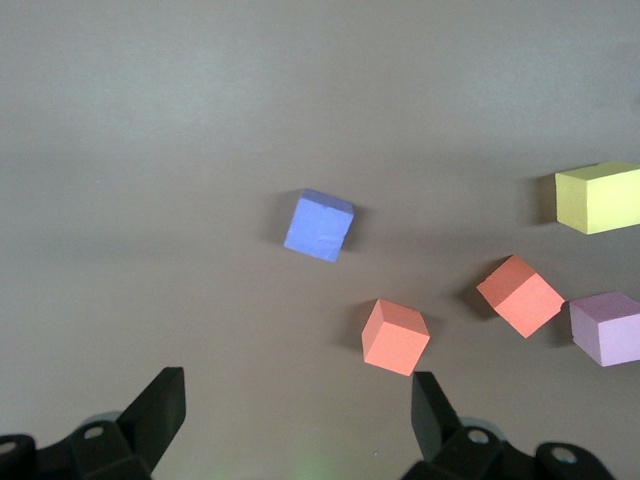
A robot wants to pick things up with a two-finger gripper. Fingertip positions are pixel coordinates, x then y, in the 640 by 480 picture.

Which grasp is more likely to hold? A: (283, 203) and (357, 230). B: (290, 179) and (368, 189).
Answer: A

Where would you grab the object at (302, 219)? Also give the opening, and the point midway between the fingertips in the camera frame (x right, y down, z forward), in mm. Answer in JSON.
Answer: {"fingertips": [[285, 211], [351, 234]], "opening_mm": 80, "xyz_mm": [-5, -24, 444]}

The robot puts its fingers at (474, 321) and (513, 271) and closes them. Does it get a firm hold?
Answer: No

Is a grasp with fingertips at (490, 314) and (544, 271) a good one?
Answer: Yes

